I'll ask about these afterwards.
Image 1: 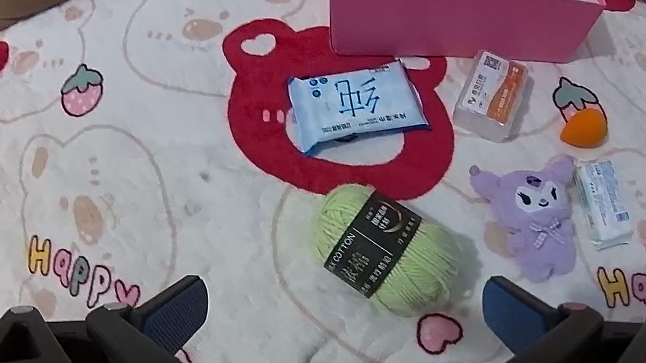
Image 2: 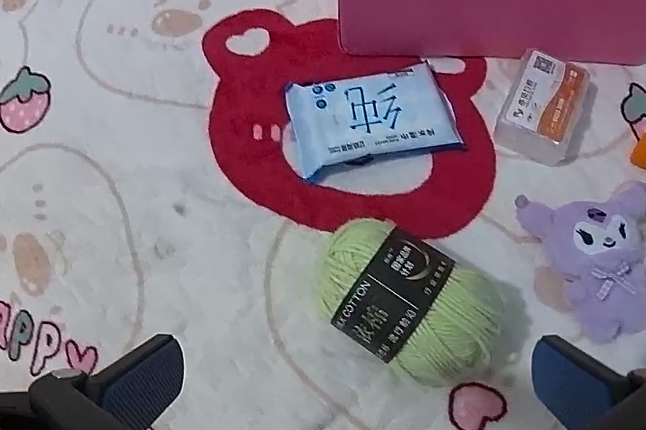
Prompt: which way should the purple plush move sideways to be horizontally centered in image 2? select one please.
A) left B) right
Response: A) left

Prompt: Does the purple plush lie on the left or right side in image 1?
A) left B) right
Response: B) right

